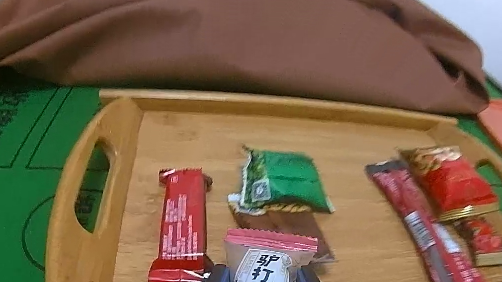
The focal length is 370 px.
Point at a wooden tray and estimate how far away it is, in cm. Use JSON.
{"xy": [147, 131], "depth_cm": 30.1}
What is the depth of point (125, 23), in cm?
34.1
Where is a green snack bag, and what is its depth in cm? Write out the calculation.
Pixel: (274, 176)
Edges: (242, 177), (321, 181)
Span in pixels = sqrt((321 - 242)**2 + (181 - 177)**2) = 79 px
True span ~ 5.5 cm
Depth = focal length * true span / span in pixels = 370 * 5.5 / 79 = 25.8 cm
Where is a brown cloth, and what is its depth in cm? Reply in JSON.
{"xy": [346, 35], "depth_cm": 44.9}
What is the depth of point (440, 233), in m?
0.241
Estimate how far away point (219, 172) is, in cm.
27.7
